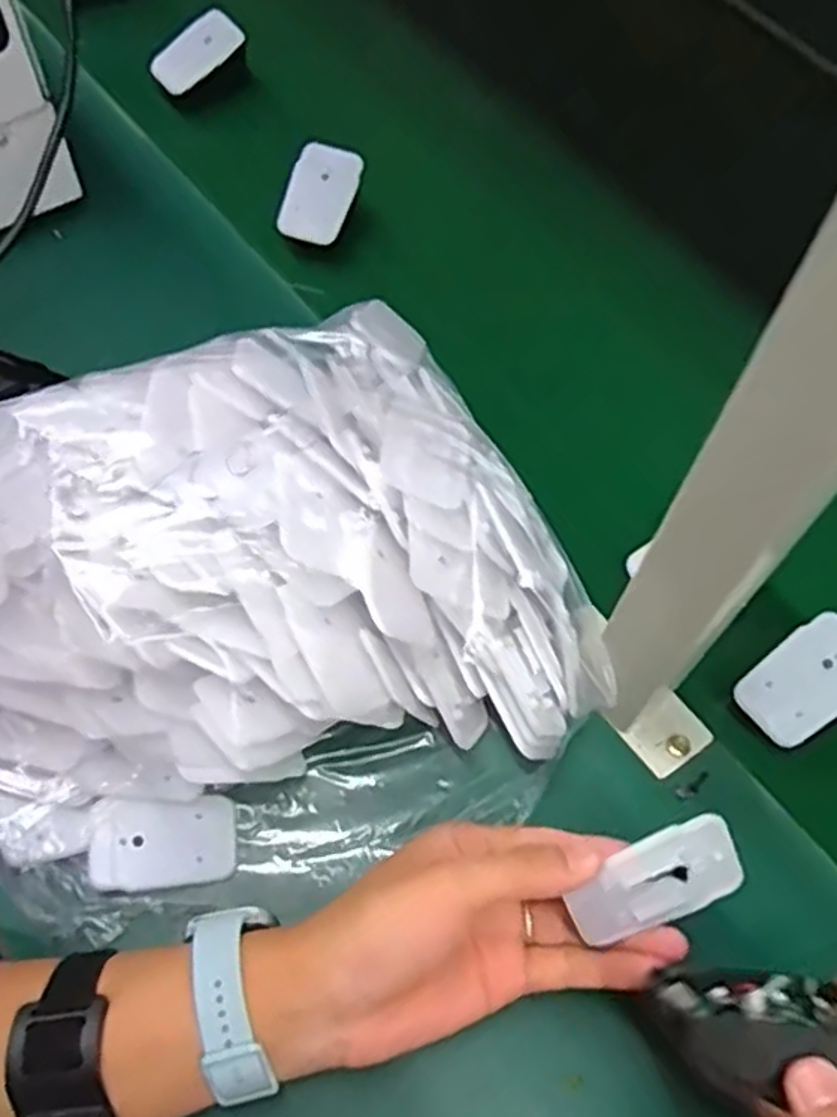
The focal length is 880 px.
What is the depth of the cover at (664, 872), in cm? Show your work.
Edges: (570, 920), (736, 847)
Physical span: about 7.2 cm
Span in pixels = sqrt((736 - 570)^2 + (920 - 847)^2) = 181 px
Depth = focal length * physical span / span in pixels = 880 * 7.2 / 181 = 35.0 cm
